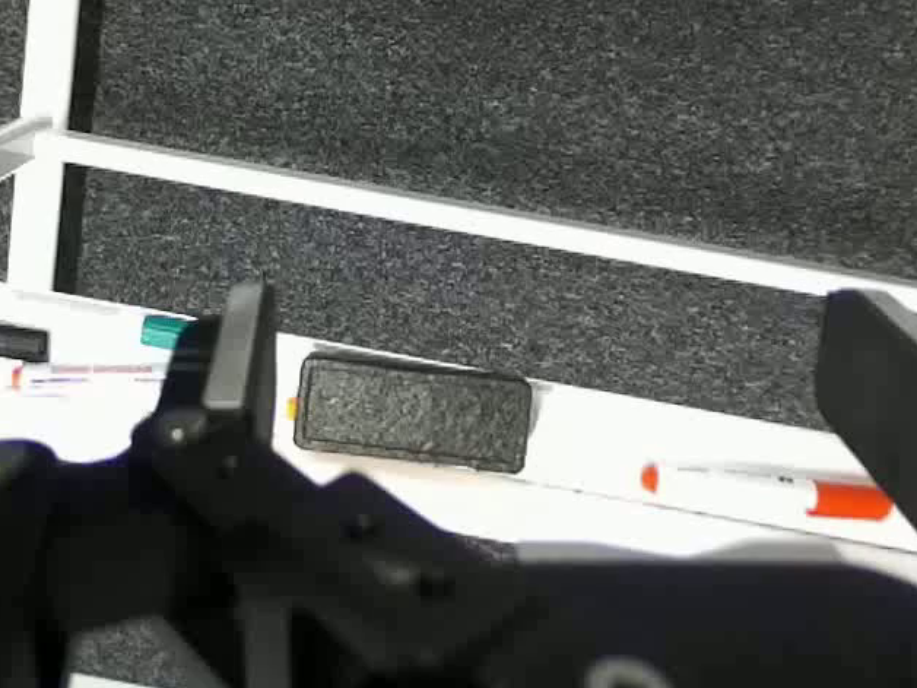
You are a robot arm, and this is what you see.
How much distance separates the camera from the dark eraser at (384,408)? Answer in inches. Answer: 21.2 inches
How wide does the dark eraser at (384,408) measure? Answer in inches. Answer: 2.0 inches
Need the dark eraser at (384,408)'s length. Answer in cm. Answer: 12.5 centimeters
